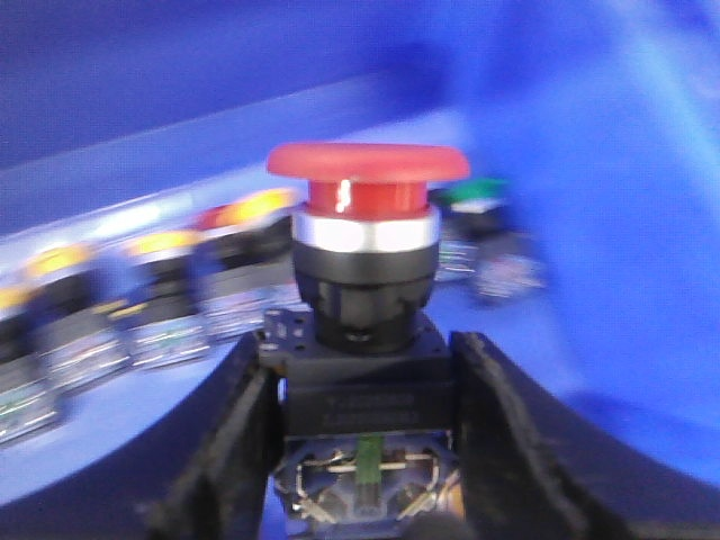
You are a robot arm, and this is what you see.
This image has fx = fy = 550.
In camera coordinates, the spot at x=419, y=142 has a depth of 37.5 cm.
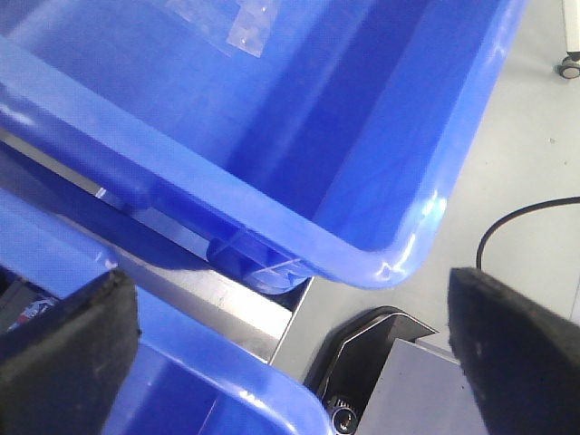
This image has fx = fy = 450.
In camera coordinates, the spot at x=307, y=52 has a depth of 36.7 cm.
